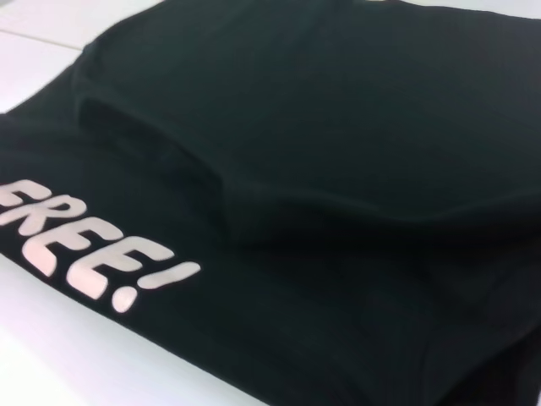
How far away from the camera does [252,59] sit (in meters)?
0.519

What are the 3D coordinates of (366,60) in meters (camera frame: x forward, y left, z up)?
(0.483, -0.085, 0.136)

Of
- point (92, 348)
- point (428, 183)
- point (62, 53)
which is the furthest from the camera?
point (62, 53)

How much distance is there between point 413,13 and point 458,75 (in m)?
0.136

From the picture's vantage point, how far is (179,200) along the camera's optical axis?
0.377 meters

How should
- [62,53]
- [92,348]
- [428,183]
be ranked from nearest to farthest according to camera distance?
[92,348] < [428,183] < [62,53]

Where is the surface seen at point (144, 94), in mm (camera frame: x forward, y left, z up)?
(496, 127, 107)

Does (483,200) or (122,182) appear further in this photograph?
(122,182)

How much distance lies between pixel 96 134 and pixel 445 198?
0.301 metres

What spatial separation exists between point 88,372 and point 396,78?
337 mm

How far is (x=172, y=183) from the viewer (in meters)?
0.391

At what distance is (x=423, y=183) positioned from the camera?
351 mm

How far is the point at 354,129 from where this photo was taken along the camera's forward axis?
407 mm

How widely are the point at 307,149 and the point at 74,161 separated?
7.72 inches

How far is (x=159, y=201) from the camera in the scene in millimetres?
380

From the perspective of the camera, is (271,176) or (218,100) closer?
(271,176)

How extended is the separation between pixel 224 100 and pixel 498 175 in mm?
244

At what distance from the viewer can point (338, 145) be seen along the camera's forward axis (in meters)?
0.396

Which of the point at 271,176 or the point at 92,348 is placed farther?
the point at 271,176

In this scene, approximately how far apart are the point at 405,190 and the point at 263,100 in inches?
6.76

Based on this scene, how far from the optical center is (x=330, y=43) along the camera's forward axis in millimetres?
519

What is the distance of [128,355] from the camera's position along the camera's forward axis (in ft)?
0.962

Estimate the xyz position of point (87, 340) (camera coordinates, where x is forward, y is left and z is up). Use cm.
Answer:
(30.5, 11.1, -8.0)
